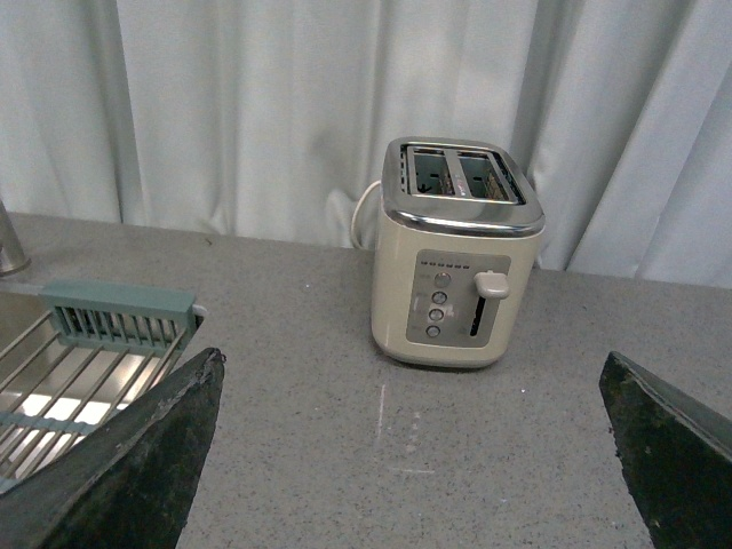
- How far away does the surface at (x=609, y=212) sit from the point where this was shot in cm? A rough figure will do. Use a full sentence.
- Along the camera's viewing axis, the surface at (x=609, y=212) is 61 cm out.
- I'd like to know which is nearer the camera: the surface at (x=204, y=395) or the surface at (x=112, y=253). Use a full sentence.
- Looking at the surface at (x=204, y=395) and the surface at (x=112, y=253), what sits nearer the lens is the surface at (x=204, y=395).
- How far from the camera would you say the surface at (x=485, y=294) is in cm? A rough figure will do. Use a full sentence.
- The surface at (x=485, y=294) lies at roughly 40 cm from the camera.
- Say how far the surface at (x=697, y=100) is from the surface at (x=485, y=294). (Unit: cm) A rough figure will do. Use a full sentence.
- The estimated distance from the surface at (x=485, y=294) to the surface at (x=697, y=100) is 38 cm.
